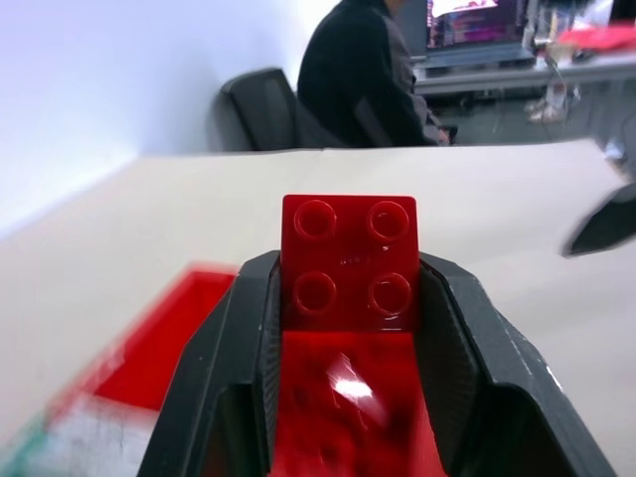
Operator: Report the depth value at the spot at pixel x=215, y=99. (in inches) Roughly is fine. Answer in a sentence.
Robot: The camera sees the spot at pixel x=215, y=99 at a depth of 38 inches.
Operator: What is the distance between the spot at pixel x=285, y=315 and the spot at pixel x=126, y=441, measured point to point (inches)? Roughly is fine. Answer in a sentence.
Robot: Taking depth into account, the spot at pixel x=285, y=315 and the spot at pixel x=126, y=441 are 5 inches apart.
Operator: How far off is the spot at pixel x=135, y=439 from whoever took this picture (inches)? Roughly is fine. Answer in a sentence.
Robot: The depth of the spot at pixel x=135, y=439 is 7 inches.
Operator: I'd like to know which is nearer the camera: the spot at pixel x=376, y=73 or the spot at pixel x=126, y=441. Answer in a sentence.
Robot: The spot at pixel x=376, y=73 and the spot at pixel x=126, y=441 differ in depth, and the closer of them is the spot at pixel x=126, y=441.
